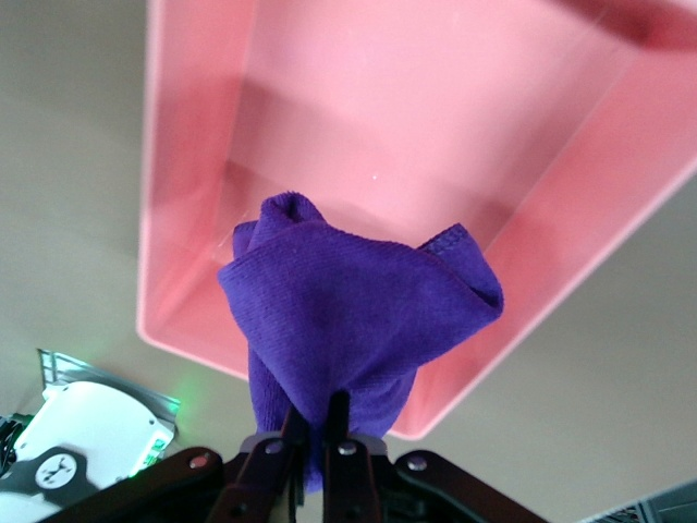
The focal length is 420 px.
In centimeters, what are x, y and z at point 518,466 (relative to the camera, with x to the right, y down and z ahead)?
(20.8, 25.3, 51.9)

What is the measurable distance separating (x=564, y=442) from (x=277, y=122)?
458 mm

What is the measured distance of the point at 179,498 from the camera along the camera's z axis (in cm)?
9.9

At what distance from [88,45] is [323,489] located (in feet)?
1.091

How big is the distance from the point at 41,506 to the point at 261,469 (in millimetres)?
525

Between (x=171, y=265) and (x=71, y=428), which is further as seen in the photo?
(x=71, y=428)

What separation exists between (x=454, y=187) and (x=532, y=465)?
394mm

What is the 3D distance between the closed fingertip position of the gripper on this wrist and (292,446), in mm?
43

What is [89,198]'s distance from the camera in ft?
1.231

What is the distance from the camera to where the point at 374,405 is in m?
0.153

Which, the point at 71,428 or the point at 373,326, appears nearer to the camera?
the point at 373,326

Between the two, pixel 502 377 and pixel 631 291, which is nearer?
pixel 631 291

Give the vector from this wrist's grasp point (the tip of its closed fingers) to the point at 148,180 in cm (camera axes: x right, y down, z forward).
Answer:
(-10.1, -10.6, 6.8)

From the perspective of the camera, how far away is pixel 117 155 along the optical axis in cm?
34.2

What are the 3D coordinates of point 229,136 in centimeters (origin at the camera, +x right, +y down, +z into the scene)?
(-9.0, -9.4, 31.1)

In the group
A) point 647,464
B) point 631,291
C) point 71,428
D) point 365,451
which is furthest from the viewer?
point 71,428

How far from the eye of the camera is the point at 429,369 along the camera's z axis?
1.165 ft

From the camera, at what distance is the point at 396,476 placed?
4.28 inches

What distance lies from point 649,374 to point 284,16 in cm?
42.8

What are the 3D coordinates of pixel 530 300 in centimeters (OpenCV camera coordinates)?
(10.7, 2.2, 24.9)

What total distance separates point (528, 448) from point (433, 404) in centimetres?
24.7

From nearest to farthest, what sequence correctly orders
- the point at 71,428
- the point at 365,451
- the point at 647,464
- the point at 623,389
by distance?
the point at 365,451 < the point at 623,389 < the point at 647,464 < the point at 71,428

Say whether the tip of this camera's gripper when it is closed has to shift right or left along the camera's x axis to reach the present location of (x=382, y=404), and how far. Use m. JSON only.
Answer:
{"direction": "right", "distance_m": 0.023}

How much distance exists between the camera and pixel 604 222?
0.696 ft

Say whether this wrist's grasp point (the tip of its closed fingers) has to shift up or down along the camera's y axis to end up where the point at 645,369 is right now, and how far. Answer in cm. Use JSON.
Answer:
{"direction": "down", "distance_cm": 3.9}

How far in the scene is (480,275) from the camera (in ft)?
0.487

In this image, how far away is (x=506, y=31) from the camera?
243 millimetres
